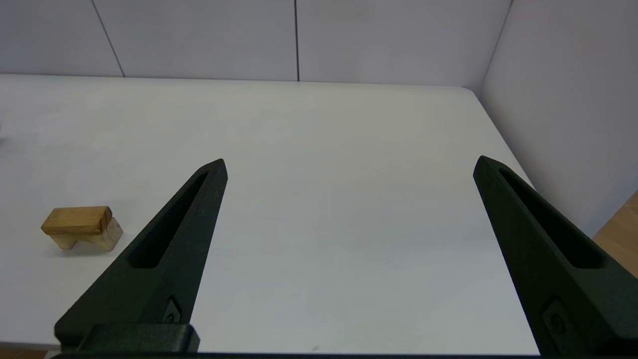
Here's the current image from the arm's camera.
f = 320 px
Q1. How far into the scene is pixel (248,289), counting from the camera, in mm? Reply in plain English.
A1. About 335 mm from the camera.

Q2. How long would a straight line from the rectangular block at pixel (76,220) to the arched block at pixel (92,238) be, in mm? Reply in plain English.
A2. Around 26 mm, point to point.

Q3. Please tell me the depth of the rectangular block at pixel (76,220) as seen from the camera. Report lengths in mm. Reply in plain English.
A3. I'd say 352 mm.

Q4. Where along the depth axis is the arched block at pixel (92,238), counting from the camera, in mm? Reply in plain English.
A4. Looks like 359 mm.

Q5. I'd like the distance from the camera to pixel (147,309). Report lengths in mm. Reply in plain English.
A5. The depth is 67 mm.

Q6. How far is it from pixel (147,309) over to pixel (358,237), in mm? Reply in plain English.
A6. 334 mm

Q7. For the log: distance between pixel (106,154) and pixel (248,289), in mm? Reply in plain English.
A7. Somewhere around 364 mm.

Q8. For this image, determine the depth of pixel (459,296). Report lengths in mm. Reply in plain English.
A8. Around 326 mm.

